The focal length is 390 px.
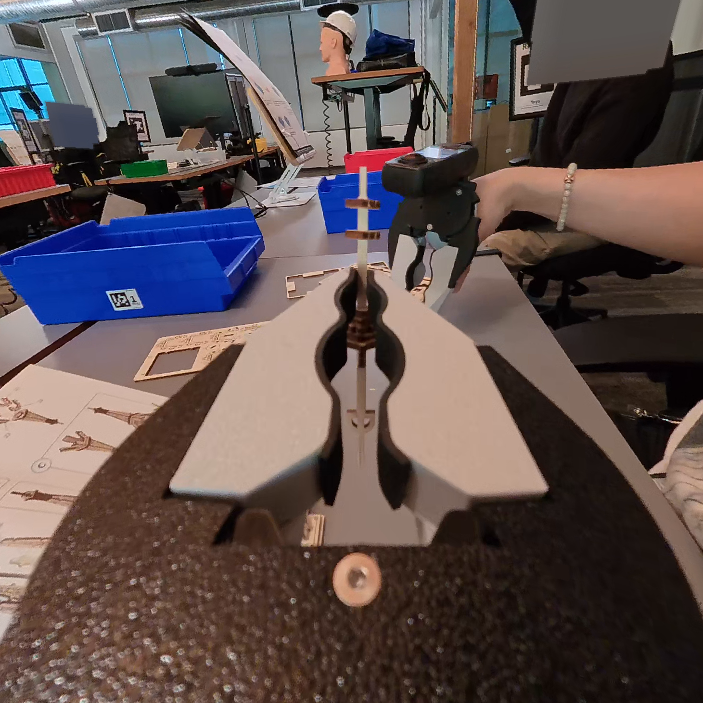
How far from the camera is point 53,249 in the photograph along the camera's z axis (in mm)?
584

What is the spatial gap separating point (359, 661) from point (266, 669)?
10mm

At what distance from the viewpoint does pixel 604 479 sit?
68 mm

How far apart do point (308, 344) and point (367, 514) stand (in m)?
0.187

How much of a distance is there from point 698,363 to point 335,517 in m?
0.399

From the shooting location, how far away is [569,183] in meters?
0.348

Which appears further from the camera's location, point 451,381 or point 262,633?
point 451,381

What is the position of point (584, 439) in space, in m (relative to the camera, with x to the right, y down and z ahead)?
(0.044, 0.016, 0.074)

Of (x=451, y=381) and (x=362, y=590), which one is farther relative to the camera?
(x=451, y=381)

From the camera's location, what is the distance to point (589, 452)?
0.073 m

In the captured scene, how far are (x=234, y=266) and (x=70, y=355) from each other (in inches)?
8.54

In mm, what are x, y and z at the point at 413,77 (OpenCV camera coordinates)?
(383, -1713, 2238)

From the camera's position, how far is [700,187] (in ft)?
0.991

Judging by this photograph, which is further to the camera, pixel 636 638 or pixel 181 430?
pixel 181 430

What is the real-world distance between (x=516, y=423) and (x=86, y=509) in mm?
76

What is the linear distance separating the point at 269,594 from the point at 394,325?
0.221 feet

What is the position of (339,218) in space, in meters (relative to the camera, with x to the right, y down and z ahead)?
(-0.026, -0.301, 0.833)

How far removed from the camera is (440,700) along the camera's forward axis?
0.044 meters

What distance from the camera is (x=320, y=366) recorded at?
92 mm

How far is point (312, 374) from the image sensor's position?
8.9 cm

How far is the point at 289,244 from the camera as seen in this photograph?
2.652 feet
